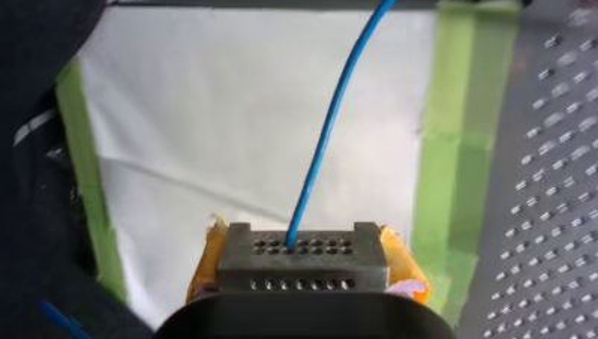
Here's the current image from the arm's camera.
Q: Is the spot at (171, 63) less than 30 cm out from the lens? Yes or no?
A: No
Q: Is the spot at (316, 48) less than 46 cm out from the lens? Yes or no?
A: Yes
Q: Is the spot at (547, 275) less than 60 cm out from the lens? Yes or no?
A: Yes
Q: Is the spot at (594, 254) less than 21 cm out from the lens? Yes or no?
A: No
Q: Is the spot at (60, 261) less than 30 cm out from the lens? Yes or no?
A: No
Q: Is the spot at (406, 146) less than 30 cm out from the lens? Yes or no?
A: No
